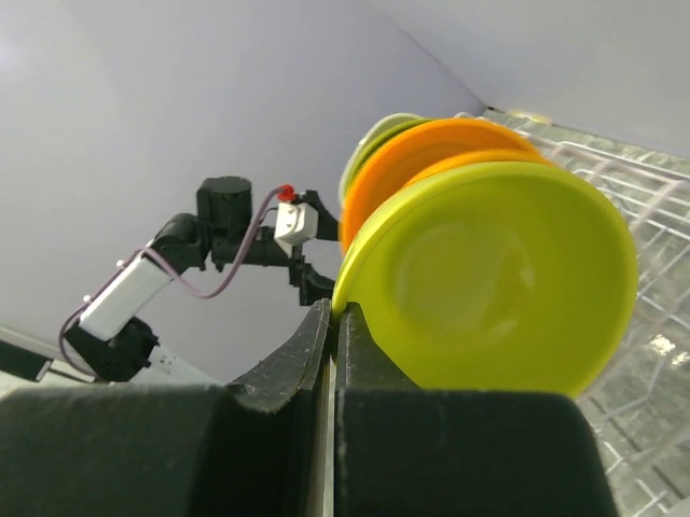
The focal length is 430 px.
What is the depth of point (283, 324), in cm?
108.6
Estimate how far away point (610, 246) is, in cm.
14.6
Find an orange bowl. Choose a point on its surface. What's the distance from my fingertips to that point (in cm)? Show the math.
Where the fingertips would meet: pixel (338, 309), depth ≈ 14.9 cm
Orange bowl: pixel (437, 140), depth ≈ 22.4 cm
Ahead = object depth - fingertip depth = 22.4 - 14.9 = 7.5 cm
Right of the fingertips ≈ 5.0 cm
Down from the fingertips ≈ -8.0 cm
Total distance = sqrt(ahead^2 + right^2 + down^2) = sqrt(7.5^2 + 5.0^2 + (-8.0)^2) = 12.1 cm
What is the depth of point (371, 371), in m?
0.085
